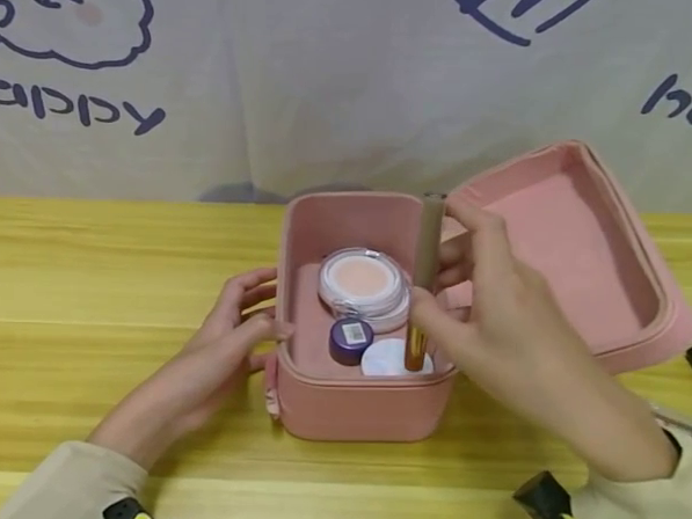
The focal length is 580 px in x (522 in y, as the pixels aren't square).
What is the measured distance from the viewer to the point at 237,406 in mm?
452

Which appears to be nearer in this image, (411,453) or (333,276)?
(411,453)

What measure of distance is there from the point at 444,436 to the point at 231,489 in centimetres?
15.7

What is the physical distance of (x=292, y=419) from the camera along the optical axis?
0.416 m

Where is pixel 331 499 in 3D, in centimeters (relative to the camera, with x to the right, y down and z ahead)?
(-1.1, 18.0, 40.2)

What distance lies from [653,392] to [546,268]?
16.6cm

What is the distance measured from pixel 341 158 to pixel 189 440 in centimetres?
31.5

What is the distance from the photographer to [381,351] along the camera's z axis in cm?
46.0

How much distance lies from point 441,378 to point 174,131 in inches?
13.95

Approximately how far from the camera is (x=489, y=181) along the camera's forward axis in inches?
18.78

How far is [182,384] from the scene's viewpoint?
35.9 cm

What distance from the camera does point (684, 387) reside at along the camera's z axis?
0.497 metres

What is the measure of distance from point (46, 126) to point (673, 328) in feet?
1.759

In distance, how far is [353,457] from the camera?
0.426 metres

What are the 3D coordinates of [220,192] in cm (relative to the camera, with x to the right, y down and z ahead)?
(-13.5, -7.9, 61.3)

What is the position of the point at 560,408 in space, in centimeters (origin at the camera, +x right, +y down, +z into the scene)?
(9.8, 7.6, 28.2)

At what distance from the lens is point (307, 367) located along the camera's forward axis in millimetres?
471

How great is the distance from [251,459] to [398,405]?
11.9 centimetres

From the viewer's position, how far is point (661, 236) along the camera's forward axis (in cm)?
63.2
